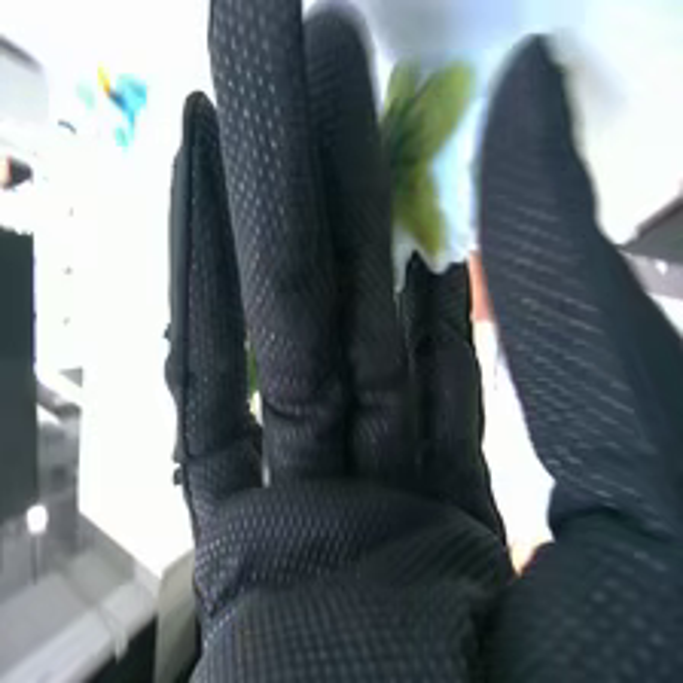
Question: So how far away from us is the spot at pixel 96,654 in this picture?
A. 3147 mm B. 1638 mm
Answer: B. 1638 mm

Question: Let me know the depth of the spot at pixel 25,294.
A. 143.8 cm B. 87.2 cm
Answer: B. 87.2 cm

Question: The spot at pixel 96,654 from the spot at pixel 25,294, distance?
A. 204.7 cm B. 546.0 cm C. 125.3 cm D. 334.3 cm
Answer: C. 125.3 cm

